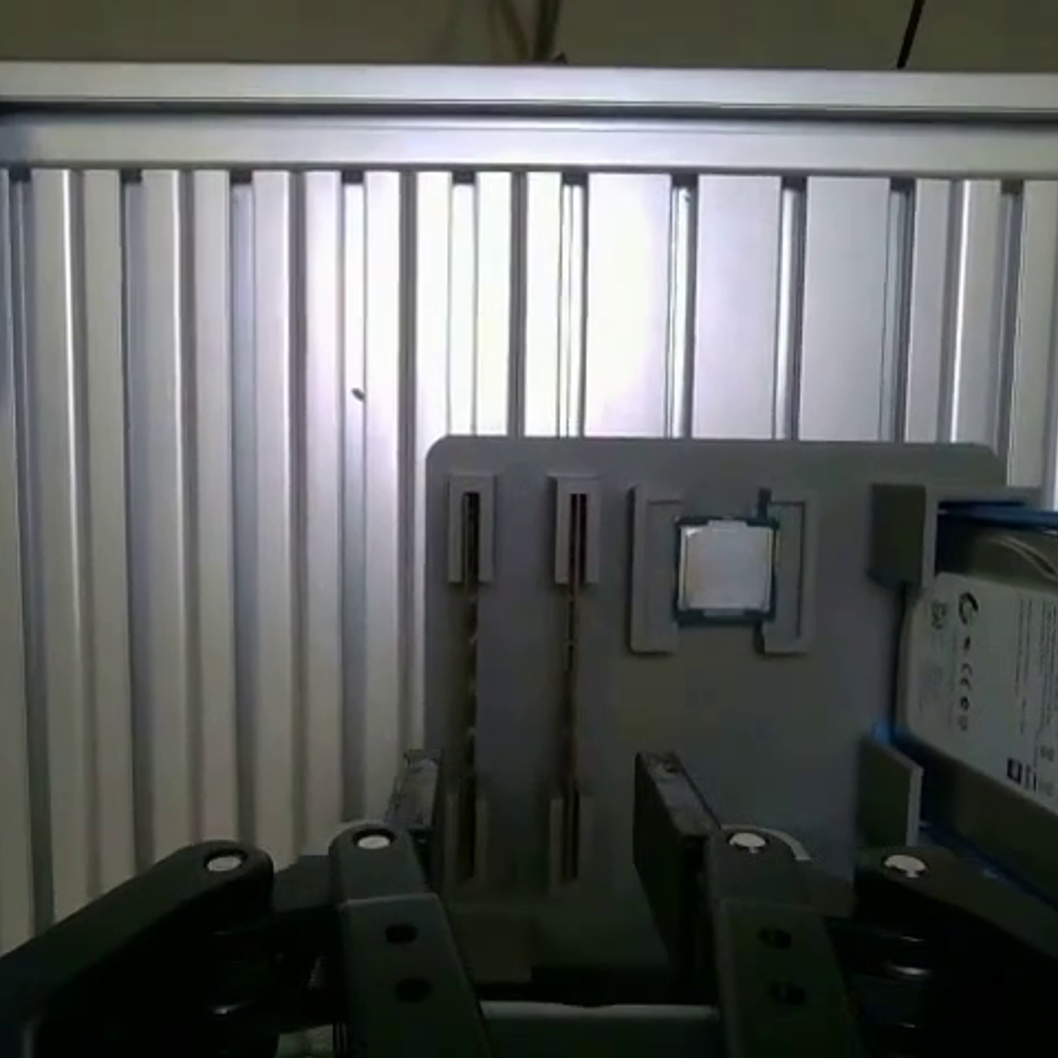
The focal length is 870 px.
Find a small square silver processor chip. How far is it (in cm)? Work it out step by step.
Pixel: (726, 556)
Endpoints: (726, 519), (726, 618)
Span in pixels = 618 − 519 = 99 px
Real span ≈ 3.5 cm
Distance from the camera = focal length × real span / span in pixels = 870 × 3.5 / 99 = 30.8 cm
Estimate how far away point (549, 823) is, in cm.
31.6
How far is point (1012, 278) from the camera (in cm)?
31.3
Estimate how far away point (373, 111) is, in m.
0.307
